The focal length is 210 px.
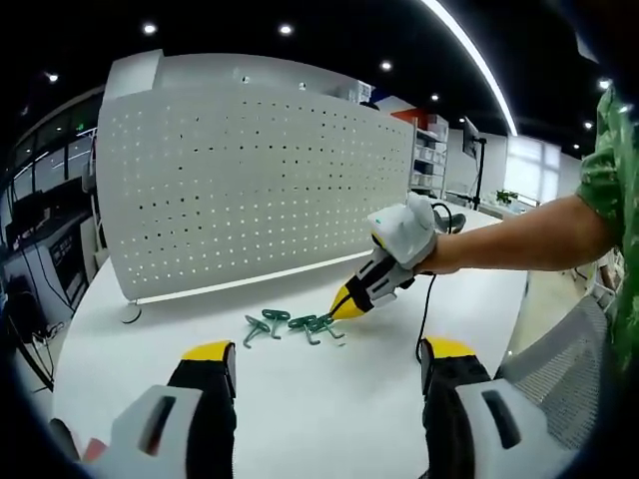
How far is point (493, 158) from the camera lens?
149.33 inches

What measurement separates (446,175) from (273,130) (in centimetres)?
564.9

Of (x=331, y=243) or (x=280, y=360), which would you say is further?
(x=331, y=243)

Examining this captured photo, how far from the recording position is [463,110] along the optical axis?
133.87 inches

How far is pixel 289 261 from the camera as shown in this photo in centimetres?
43.2

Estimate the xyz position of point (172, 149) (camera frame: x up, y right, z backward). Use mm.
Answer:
(146, -234, -236)

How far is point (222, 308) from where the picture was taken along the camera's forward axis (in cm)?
31.5

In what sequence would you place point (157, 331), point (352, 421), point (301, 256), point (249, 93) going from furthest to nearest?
point (301, 256) > point (249, 93) > point (157, 331) > point (352, 421)

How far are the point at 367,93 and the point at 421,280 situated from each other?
10.093 feet

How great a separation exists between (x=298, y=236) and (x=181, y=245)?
227 millimetres

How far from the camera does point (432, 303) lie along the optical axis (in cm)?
36.0

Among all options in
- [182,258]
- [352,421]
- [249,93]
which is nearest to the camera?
[352,421]

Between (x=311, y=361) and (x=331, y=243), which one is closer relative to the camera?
(x=311, y=361)

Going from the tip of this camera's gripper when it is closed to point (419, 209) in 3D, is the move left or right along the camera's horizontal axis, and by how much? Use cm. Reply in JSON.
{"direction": "right", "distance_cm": 10.3}

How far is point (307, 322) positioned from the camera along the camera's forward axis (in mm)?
298

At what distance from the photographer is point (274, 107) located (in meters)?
0.30

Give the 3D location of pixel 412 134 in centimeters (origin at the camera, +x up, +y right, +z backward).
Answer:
(31.0, 24.6, -49.9)

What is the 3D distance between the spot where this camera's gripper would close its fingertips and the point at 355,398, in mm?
146

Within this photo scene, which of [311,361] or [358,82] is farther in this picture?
[358,82]

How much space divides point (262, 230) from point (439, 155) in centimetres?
477.0

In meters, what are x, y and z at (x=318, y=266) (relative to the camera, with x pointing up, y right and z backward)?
(-0.051, -0.016, -0.477)

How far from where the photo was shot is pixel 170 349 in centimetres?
21.1

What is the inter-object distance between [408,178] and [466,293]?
35.6 centimetres

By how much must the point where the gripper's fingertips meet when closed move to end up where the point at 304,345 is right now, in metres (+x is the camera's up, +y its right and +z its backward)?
(-0.089, -0.026, -0.142)

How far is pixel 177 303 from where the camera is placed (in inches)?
11.92

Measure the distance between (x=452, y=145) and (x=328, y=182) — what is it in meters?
5.79

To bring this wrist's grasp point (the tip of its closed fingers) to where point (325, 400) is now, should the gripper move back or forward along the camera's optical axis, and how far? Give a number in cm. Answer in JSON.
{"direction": "forward", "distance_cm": 6.4}
